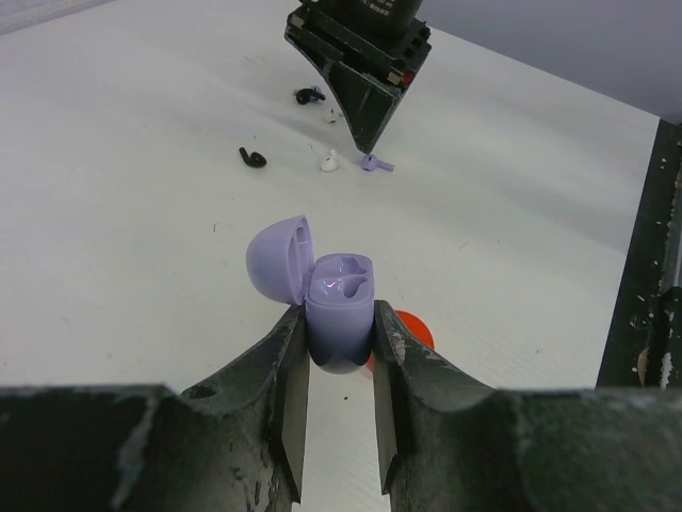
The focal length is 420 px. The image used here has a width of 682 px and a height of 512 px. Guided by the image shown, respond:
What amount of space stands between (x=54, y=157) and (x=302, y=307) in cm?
35.1

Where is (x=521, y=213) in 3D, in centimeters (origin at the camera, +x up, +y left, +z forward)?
(3.9, -16.6, 39.5)

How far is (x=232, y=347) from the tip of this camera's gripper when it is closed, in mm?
153

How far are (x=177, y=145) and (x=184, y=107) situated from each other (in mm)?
65

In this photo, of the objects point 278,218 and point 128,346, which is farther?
point 278,218

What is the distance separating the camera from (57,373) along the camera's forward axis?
0.252m

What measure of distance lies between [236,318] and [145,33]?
0.433 meters

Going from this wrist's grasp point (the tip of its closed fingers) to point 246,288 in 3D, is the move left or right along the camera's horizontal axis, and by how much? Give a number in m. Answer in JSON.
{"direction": "left", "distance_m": 0.072}

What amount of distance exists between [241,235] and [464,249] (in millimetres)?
187

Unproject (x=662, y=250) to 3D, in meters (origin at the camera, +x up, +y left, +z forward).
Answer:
(0.005, -0.309, 0.404)

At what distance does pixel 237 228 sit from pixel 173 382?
0.132m

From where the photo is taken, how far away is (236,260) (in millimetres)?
320

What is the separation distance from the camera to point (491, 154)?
0.447 m

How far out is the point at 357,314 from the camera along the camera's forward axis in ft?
0.375

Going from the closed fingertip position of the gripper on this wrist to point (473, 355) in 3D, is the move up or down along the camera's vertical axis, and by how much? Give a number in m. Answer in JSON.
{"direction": "down", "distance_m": 0.052}

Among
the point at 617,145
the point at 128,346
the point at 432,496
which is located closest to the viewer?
the point at 432,496

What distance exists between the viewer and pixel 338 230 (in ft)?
1.156

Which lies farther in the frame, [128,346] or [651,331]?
[651,331]

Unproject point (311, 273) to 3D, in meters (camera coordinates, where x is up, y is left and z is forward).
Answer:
(-0.006, 0.012, 0.134)

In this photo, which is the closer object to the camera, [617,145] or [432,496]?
[432,496]

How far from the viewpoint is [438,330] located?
30.5 cm

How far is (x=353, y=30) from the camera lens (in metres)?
0.290

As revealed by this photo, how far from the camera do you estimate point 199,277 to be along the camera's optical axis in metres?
0.307

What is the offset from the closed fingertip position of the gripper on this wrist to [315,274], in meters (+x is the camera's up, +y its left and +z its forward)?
(0.013, 0.008, -0.018)

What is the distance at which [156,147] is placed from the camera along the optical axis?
39.0 centimetres

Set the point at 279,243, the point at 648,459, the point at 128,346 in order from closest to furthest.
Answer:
the point at 648,459
the point at 279,243
the point at 128,346

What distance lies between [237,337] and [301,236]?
0.554 ft
